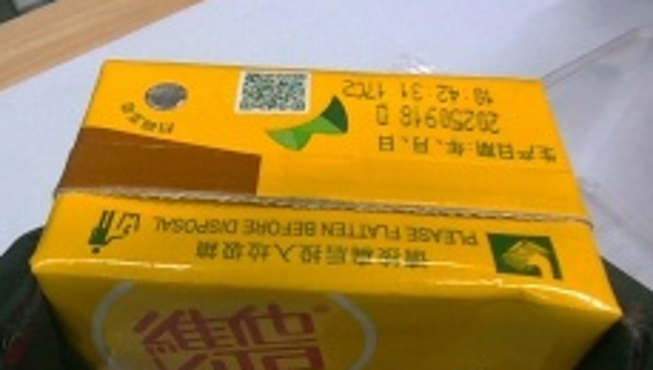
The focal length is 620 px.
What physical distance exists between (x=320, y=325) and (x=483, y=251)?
2.1 centimetres

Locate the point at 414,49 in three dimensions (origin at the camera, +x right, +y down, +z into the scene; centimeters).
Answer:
(4.3, -6.7, 32.8)

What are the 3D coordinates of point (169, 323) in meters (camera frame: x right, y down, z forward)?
(-0.020, 0.018, 0.076)

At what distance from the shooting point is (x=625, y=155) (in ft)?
0.960

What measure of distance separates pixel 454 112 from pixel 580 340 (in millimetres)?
35

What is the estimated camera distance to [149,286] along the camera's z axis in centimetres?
7.1

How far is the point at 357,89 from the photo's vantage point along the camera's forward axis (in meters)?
0.094

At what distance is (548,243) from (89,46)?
330mm

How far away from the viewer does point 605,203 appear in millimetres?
277

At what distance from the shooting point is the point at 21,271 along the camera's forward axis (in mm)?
72

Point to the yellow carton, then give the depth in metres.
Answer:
(315,328), 0.076 metres

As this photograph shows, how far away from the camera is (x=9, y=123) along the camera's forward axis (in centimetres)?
29.0

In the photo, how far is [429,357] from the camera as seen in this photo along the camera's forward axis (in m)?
0.080

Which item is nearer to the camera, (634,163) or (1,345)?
(1,345)

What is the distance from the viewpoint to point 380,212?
79 mm

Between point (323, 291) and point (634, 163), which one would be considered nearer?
point (323, 291)

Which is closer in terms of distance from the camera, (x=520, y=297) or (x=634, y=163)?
(x=520, y=297)

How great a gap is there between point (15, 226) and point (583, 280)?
0.803 feet
